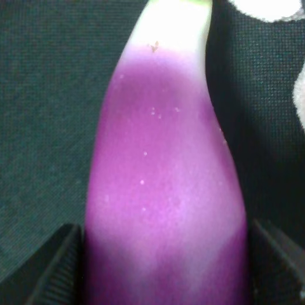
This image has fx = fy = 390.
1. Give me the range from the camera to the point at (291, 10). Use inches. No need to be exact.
8 in
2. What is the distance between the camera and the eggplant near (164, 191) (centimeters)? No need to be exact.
9 cm
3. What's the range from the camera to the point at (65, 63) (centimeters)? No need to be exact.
21 cm
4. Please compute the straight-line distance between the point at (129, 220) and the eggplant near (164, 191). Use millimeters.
11 mm
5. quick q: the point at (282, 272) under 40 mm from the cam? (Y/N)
N
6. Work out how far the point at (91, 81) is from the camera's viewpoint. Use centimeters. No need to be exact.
21 cm
